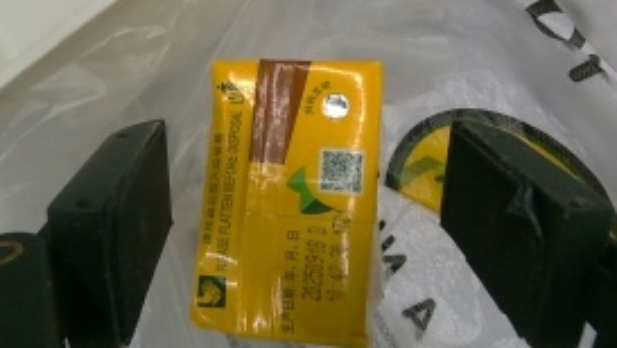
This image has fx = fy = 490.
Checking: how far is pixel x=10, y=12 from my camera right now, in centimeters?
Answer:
23.2 centimeters.
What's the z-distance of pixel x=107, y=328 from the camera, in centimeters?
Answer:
7.2 centimeters.
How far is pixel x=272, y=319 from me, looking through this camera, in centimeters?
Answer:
10.7 centimeters.
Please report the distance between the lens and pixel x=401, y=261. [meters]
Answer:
0.211 meters.
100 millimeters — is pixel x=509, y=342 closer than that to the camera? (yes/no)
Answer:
No.
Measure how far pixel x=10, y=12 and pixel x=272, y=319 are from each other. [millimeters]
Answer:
220 millimeters.
